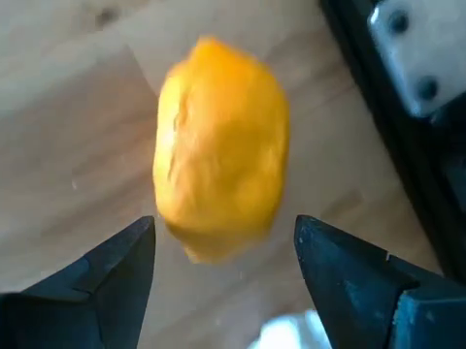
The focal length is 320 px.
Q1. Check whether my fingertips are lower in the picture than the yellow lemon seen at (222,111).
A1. Yes.

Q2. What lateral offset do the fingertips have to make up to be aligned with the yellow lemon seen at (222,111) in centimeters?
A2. Left 0.4 cm.

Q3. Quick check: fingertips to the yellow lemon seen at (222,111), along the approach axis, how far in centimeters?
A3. 0.6 cm.

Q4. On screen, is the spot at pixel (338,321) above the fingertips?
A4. No.

